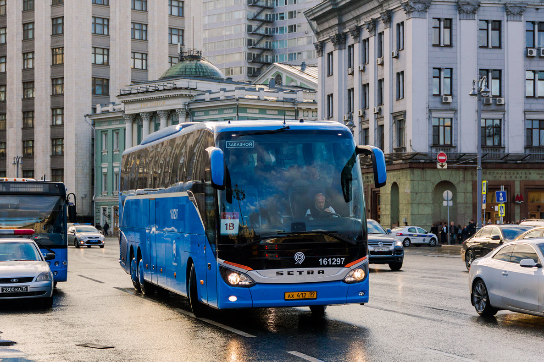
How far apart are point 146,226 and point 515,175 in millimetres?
39295

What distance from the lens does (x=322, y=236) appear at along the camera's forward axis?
1241 centimetres

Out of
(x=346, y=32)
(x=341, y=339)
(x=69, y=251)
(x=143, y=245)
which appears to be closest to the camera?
(x=341, y=339)

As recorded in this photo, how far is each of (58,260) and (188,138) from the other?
637cm

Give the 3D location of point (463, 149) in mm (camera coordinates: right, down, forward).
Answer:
(12176, -2022, 52929)

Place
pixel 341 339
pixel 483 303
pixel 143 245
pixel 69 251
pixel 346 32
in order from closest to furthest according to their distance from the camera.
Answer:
pixel 341 339 → pixel 483 303 → pixel 143 245 → pixel 69 251 → pixel 346 32

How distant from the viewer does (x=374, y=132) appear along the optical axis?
57367 mm

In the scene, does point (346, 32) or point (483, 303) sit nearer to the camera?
point (483, 303)

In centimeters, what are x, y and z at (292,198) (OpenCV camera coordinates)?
(30, 26, 1243)

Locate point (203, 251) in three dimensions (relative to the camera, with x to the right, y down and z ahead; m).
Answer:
(-1.09, 1.13, 13.28)

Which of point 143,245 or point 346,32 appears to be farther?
point 346,32

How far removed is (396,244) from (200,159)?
545 inches

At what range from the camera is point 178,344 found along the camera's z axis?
37.0 ft

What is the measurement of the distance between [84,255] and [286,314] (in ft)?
87.0

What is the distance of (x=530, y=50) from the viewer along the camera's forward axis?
5308 cm

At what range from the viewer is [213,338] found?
38.8 ft

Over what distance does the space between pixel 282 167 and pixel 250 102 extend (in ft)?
218

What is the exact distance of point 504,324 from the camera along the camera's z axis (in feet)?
43.3

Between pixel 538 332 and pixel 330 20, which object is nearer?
pixel 538 332

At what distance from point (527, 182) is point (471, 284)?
40746 mm

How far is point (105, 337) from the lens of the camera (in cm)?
1228

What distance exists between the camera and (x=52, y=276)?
1614cm

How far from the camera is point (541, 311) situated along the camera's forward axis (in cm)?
1234
